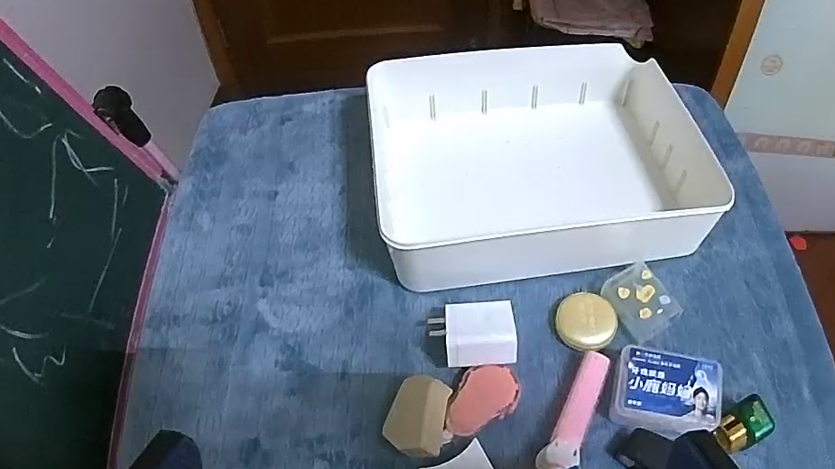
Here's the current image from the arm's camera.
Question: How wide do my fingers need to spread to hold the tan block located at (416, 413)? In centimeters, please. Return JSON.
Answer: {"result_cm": 4.4}

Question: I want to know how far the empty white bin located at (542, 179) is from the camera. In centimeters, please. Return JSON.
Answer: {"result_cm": 56.0}

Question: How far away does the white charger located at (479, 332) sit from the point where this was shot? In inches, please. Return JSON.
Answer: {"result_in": 16.7}

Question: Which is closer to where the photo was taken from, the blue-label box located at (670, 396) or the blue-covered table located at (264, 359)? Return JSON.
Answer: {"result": "blue-label box"}

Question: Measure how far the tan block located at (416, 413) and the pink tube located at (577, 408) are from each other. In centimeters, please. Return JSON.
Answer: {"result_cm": 12.2}

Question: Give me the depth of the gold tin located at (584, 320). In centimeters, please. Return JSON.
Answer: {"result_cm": 45.3}

